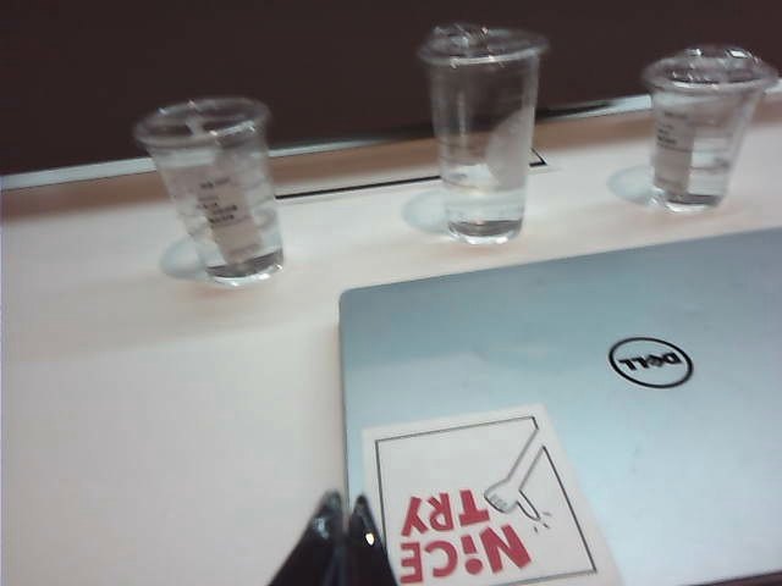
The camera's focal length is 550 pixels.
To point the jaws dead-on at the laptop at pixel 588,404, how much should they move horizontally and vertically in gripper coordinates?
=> Right: 0.100 metres and down: 0.100 metres.
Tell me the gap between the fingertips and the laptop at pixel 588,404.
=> Approx. 0.205 metres.
